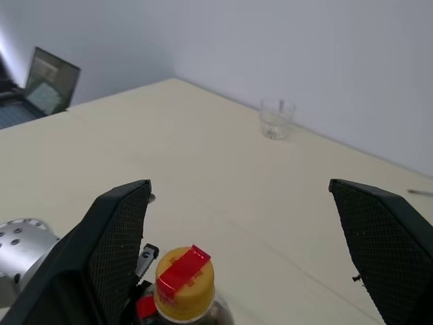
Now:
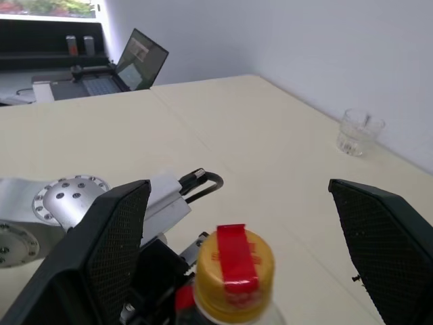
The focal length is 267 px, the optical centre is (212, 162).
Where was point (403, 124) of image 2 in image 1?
[311, 104]
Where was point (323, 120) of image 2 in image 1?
[245, 112]
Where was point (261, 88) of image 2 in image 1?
[183, 90]
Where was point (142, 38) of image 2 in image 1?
[47, 57]
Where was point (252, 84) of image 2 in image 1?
[173, 88]
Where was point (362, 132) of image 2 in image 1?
[279, 117]
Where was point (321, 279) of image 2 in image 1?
[268, 258]
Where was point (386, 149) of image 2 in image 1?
[302, 128]
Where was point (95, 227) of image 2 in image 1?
on the gripper
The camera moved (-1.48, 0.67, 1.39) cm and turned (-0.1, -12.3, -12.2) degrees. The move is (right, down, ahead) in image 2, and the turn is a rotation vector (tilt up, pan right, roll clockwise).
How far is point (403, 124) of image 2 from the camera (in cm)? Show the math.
In image 1: (311, 104)
Lens distortion: small
Without the rotation = (311, 104) rotated by (0.1, 12.3, 12.2) degrees = (395, 128)
Shift in x = 395 - 403 = -8 px, too small to triangulate
Depth ≈ 57.8 cm
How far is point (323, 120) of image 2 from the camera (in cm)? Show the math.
In image 1: (245, 112)
Lens distortion: small
Without the rotation = (245, 112) rotated by (0.1, 12.3, 12.2) degrees = (316, 124)
Shift in x = 316 - 323 = -7 px, too small to triangulate
Depth ≈ 69.6 cm
